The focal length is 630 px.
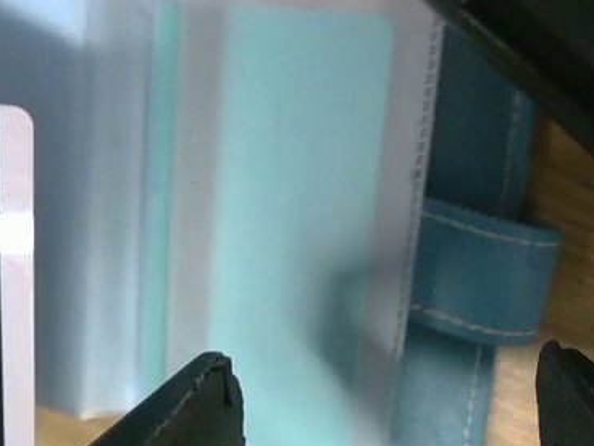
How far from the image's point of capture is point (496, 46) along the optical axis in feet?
0.256

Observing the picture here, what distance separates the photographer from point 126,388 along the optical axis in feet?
0.483

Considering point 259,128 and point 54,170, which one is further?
point 54,170

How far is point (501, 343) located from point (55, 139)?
0.316ft

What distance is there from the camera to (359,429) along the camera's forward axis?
11.1cm

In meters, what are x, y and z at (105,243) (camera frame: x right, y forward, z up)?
(-0.039, 0.139, -0.004)

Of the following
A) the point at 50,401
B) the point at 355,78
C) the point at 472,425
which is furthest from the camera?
the point at 50,401

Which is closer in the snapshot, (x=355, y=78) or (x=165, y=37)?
(x=355, y=78)

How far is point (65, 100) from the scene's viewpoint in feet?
0.436

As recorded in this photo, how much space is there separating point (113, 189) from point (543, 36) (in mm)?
93

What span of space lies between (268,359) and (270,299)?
0.038 feet

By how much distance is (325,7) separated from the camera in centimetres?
10.0

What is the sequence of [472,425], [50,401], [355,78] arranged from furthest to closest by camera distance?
[50,401] → [472,425] → [355,78]

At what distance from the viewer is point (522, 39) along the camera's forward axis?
7.5 centimetres

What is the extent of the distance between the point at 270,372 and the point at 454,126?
0.186 feet

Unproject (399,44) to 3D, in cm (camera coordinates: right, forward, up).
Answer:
(1.6, 9.3, 2.7)

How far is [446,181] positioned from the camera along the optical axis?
4.60 inches

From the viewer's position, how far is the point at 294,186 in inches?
4.35

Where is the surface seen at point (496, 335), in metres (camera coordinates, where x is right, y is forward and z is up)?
(0.034, 0.107, -0.019)

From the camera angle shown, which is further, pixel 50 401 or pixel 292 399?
pixel 50 401

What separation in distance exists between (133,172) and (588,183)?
0.090 m

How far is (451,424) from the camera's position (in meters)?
0.123

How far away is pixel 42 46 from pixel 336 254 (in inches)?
2.94
